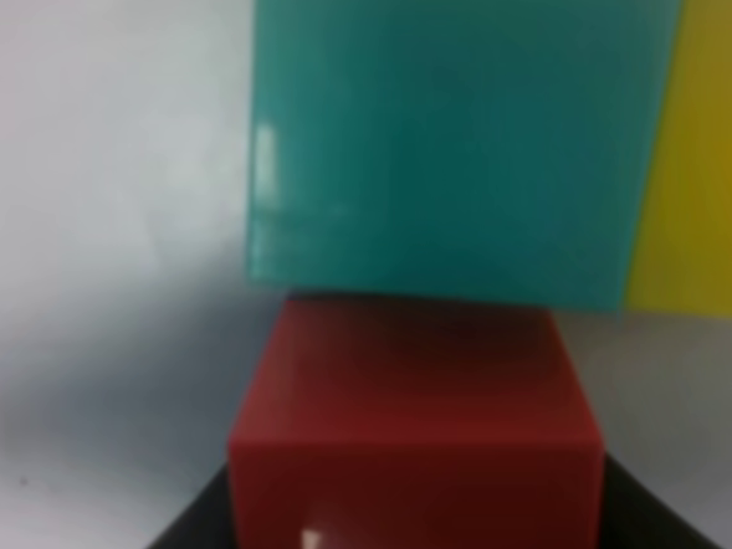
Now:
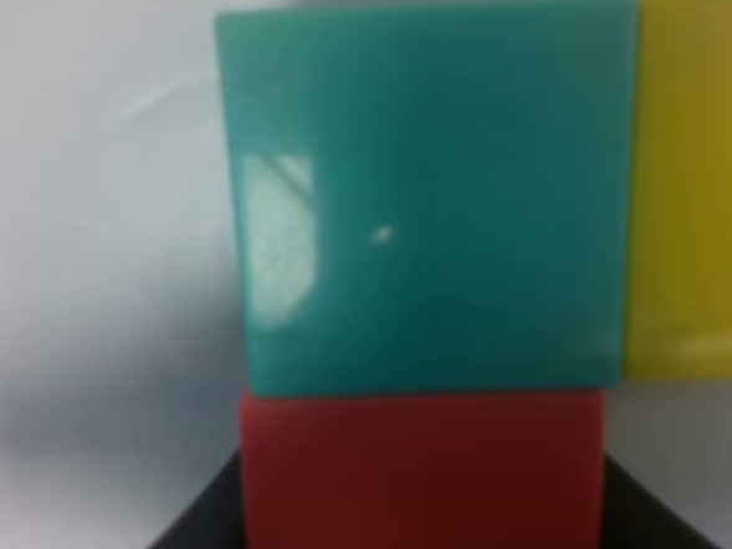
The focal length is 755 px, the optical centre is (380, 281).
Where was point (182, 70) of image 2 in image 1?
out of view
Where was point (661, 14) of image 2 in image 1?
out of view
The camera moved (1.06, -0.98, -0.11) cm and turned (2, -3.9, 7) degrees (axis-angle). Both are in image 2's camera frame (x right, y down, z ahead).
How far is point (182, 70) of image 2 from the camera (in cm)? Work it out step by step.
In image 1: out of view, so can't triangulate
Estimated depth ≈ 10.7 cm
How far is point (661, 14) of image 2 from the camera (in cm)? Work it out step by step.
In image 1: out of view, so can't triangulate
Estimated depth ≈ 9.0 cm
